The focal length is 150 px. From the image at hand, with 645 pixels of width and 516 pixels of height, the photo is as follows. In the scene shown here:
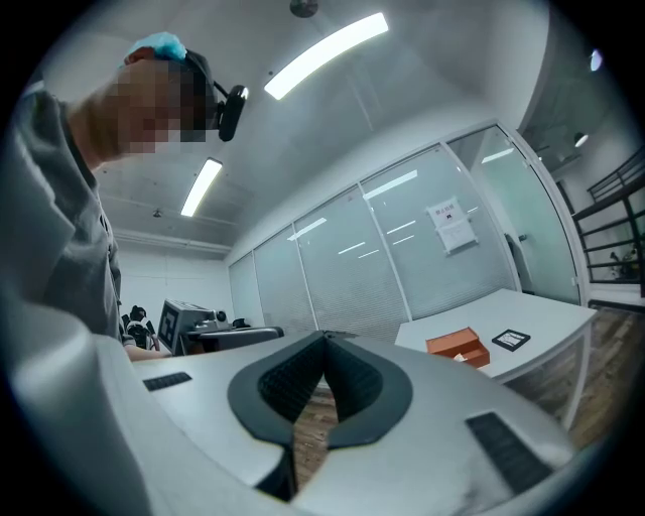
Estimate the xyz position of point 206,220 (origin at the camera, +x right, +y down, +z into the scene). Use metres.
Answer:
(-2.632, -0.786, 2.873)

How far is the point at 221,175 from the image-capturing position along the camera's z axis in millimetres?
2308

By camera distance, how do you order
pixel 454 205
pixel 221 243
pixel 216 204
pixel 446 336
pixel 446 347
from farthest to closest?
1. pixel 221 243
2. pixel 216 204
3. pixel 454 205
4. pixel 446 336
5. pixel 446 347

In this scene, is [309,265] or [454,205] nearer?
[454,205]

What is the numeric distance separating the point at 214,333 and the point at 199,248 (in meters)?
3.572

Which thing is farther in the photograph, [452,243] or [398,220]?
[398,220]

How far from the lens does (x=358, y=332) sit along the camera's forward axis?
1551 mm

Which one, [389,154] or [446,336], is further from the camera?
[389,154]

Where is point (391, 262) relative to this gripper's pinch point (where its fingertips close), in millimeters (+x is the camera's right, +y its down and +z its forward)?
(694, 22, 1340)

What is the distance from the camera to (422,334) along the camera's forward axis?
0.902 m

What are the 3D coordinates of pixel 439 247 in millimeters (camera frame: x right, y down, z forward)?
(1099, -72, 1222)

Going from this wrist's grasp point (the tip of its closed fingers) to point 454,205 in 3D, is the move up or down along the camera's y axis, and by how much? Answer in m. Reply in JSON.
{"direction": "up", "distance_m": 0.536}

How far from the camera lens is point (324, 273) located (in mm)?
1853

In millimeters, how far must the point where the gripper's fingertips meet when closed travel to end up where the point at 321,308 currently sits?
1818

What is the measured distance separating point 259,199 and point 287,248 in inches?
53.45

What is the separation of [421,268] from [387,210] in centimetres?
70.0

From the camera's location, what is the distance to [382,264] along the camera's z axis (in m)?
1.498

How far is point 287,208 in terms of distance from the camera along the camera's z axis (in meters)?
2.315

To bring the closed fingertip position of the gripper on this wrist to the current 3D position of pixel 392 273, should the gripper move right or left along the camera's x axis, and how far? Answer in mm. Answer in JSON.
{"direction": "right", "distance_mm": 702}

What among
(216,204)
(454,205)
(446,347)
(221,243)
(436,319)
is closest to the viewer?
(446,347)

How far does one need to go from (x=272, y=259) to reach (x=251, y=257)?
0.643m

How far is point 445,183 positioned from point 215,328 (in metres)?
1.926

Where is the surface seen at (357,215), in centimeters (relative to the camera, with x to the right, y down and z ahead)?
(39.5, -46.3, 170.0)

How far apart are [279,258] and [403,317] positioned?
1842 millimetres

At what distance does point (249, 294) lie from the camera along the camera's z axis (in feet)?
8.741

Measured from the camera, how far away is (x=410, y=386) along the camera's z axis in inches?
1.74

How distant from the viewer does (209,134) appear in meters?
1.599
